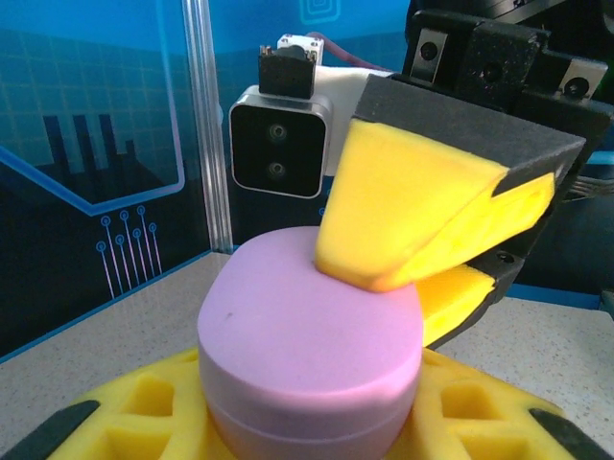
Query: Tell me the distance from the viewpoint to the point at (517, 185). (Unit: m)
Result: 0.077
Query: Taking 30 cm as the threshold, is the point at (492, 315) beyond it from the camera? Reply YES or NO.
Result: YES
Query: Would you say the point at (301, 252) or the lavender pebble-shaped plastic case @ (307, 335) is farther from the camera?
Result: point at (301, 252)
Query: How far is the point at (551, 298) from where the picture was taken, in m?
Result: 0.600
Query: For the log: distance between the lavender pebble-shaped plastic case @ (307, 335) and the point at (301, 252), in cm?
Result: 2.5
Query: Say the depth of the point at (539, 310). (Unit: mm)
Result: 531
